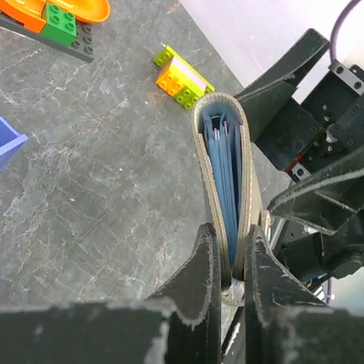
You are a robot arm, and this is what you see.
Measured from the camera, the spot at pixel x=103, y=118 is 17.1 inches away.
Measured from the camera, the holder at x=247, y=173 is 5.2 inches away.
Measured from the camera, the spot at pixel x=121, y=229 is 15.1 inches away.
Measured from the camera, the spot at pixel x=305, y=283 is 20.6 inches away.
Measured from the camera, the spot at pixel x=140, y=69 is 20.5 inches away.
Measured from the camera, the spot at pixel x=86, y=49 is 17.6 inches away.
